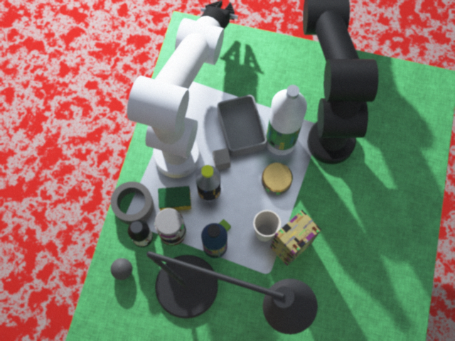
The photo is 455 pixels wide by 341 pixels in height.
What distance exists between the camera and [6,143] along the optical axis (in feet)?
8.114

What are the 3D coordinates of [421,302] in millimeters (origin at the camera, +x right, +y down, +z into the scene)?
(504, 345, 1462)

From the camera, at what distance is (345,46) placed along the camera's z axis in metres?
1.378

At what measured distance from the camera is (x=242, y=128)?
5.319ft

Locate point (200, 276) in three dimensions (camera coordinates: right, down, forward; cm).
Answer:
(-7.0, 27.7, 146.5)

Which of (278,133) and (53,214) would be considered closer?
(278,133)

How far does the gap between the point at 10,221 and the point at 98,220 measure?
0.369 m

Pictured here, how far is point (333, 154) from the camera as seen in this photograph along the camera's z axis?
1562 millimetres

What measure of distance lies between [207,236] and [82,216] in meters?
1.149

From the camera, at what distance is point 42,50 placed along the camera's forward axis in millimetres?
2629

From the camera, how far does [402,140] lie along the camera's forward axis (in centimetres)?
161.5

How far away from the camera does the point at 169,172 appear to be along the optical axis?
1.544 m

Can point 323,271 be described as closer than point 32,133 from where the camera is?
Yes

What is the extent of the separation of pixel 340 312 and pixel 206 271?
511mm

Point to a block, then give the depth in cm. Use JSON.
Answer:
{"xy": [221, 159], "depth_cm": 154.7}

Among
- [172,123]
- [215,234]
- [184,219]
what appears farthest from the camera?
[184,219]

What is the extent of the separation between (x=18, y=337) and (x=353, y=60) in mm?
1686

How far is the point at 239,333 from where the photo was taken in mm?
1435
